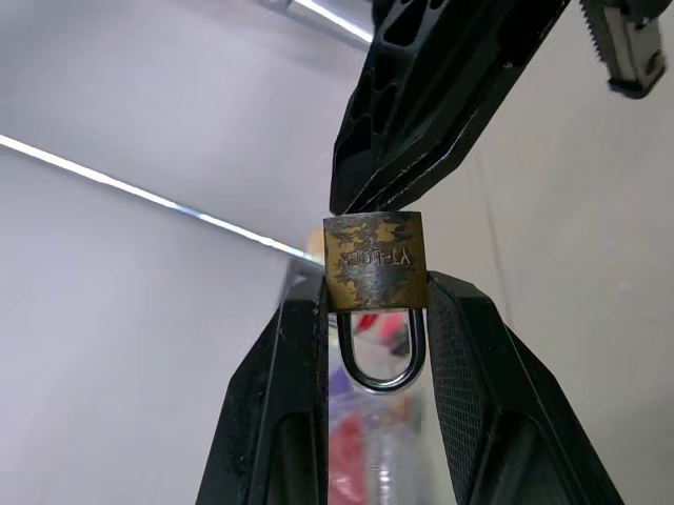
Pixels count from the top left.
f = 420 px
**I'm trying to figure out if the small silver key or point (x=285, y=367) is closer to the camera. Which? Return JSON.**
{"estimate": null}

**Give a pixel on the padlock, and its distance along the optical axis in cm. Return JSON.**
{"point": [374, 262], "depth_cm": 10.1}

